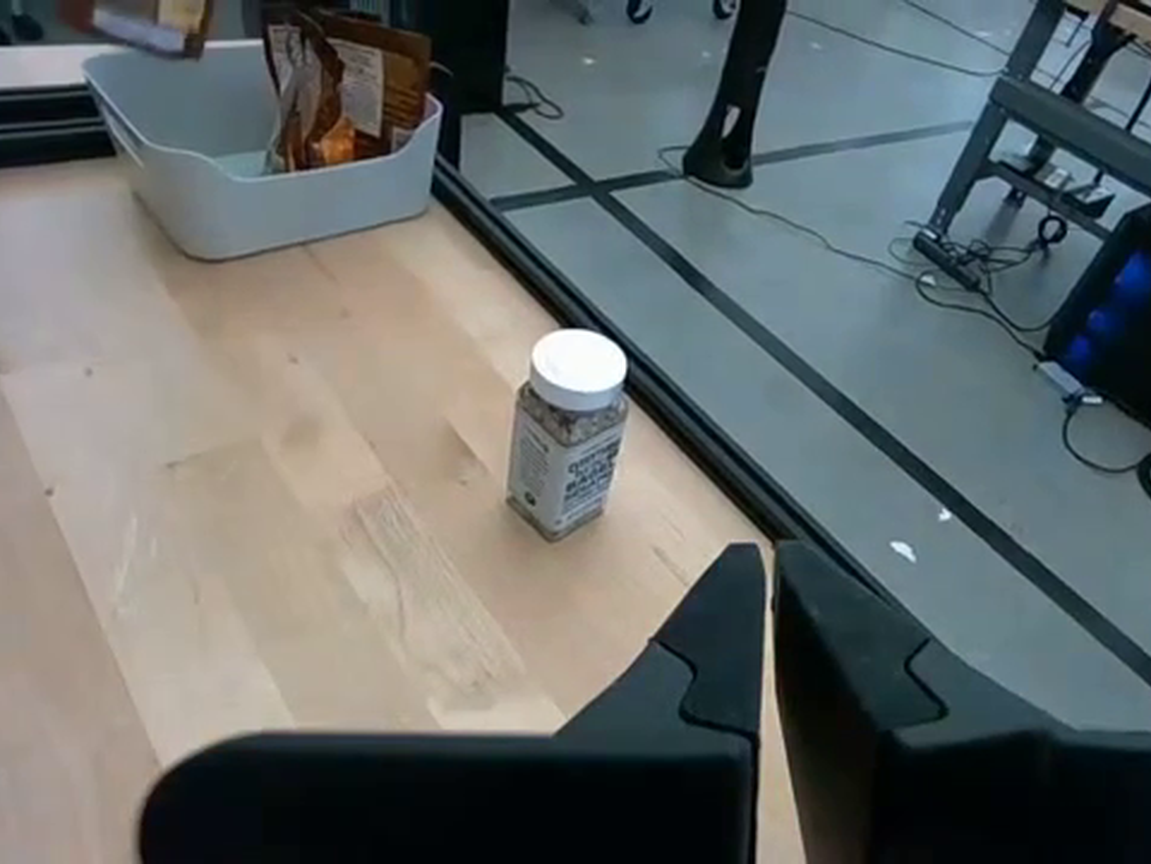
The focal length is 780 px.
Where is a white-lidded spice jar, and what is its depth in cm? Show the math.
Location: (574, 406)
Endpoints: (514, 423), (619, 446)
Apparent size = √((619 − 514)² + (446 − 423)²) = 107 px
Real size ≈ 5.3 cm
Distance from the camera = focal length × real size / apparent size = 780 × 5.3 / 107 = 38.6 cm
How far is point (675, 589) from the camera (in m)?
0.41
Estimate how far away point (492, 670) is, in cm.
35.9
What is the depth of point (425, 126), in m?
0.55
